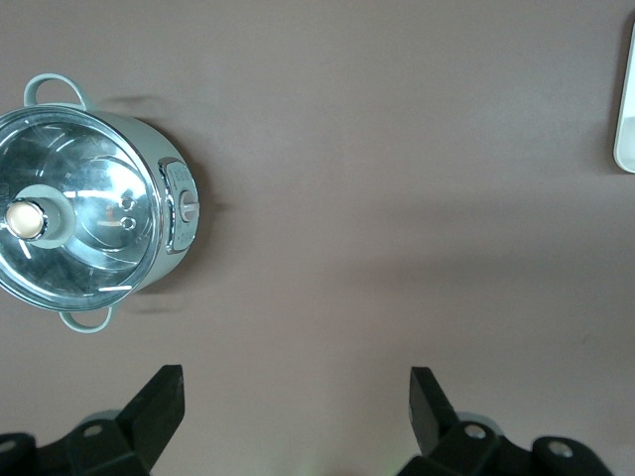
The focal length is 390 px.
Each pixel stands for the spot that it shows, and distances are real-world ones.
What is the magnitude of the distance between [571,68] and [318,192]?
38.4cm

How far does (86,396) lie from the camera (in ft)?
2.107

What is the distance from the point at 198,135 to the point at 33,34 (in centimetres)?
26.6

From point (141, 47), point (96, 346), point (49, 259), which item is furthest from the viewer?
point (96, 346)

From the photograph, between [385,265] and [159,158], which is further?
[385,265]

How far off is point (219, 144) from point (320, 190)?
0.530ft

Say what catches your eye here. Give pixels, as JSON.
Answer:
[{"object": "glass lid", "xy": [69, 220]}]

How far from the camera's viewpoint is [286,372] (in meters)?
0.622

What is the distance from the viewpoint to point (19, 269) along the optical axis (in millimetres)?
475

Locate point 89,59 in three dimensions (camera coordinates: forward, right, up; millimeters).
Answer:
(541, -327, 259)

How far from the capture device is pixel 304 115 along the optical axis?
54.5 cm

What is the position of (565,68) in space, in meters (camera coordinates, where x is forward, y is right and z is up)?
(0.521, 0.334, 0.237)

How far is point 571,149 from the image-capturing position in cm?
54.0

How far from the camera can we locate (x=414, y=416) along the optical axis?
141 millimetres

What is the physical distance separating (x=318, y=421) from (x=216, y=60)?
1.901ft

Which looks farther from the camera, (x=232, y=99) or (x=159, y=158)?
(x=232, y=99)

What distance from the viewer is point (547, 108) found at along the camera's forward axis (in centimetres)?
53.1

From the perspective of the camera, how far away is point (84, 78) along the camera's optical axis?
0.546m
